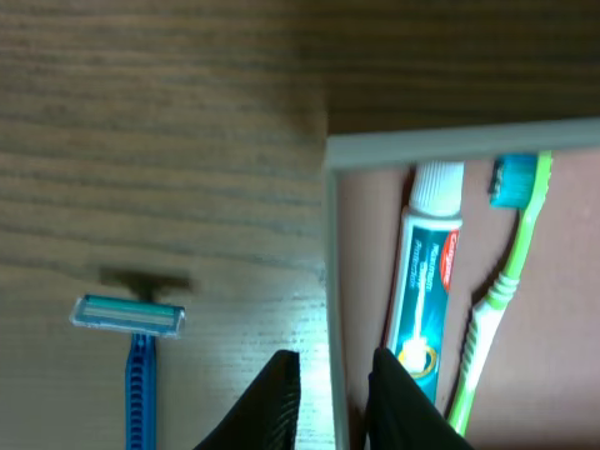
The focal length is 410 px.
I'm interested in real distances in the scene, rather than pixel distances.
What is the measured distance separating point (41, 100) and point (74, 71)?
1.8cm

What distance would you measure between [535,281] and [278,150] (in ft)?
0.381

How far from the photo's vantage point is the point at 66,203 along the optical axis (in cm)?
17.0

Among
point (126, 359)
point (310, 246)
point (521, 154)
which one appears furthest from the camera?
point (126, 359)

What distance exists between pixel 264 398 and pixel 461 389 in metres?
0.133

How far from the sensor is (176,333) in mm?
160

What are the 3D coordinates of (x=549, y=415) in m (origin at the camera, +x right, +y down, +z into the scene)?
(0.112, 0.086, 0.174)

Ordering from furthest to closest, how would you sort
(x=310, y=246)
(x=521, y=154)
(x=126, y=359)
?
(x=126, y=359) > (x=310, y=246) > (x=521, y=154)

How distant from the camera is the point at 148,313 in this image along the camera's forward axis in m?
0.162

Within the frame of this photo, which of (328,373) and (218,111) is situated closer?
(218,111)

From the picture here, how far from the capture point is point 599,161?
14.5 centimetres

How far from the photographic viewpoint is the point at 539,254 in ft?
0.510

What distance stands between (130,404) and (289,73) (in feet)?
0.508

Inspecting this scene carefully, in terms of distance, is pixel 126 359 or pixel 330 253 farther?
pixel 126 359

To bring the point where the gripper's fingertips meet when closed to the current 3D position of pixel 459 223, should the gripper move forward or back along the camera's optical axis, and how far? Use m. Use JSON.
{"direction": "forward", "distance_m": 0.046}

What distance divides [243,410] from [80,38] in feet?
0.491

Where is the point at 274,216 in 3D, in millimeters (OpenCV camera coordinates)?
(-10, -3, 164)

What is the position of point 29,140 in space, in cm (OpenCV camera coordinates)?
(-10.6, -3.3, 16.5)

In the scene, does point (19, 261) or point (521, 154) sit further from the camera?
point (19, 261)

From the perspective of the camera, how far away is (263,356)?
181 mm

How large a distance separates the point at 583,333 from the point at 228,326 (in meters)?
0.151

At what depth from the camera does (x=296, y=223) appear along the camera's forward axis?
6.45 inches

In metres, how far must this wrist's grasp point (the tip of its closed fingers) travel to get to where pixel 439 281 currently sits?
0.067

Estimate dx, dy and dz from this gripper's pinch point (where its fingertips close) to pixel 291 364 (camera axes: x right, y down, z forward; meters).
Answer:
(-0.007, -0.001, 0.002)

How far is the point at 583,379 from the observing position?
0.551 feet

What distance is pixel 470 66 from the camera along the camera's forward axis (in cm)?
14.3

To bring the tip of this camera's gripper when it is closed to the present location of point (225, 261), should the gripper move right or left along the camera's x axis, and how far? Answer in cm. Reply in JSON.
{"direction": "left", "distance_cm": 3.5}
